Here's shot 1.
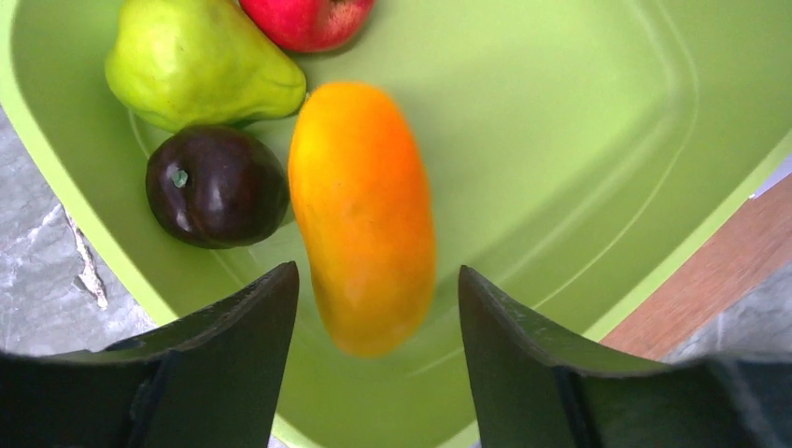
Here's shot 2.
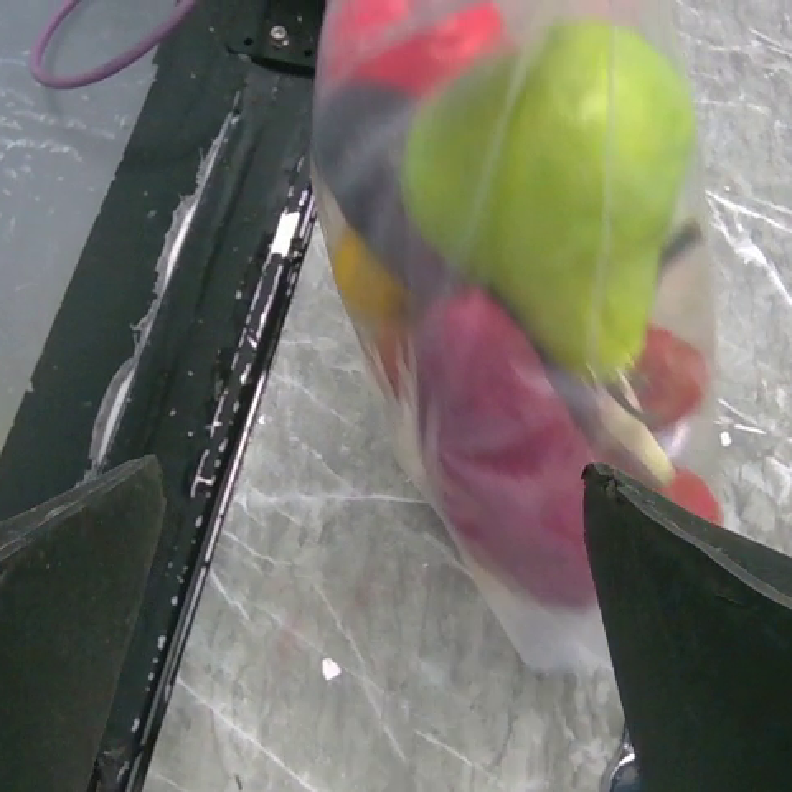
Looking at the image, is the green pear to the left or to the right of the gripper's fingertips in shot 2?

Right.

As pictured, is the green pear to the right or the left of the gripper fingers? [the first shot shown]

Left.

